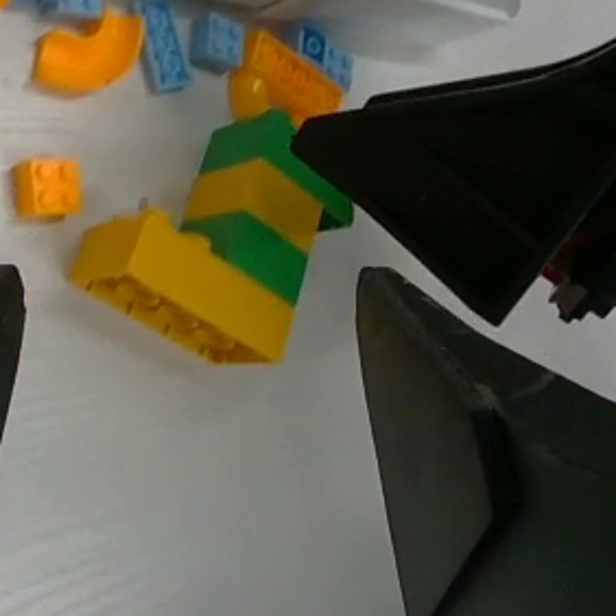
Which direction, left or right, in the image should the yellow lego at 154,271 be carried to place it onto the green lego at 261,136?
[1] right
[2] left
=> [1] right
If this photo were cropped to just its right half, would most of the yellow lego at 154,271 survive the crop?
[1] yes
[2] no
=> [2] no
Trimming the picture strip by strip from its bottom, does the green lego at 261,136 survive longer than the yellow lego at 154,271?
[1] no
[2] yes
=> [2] yes
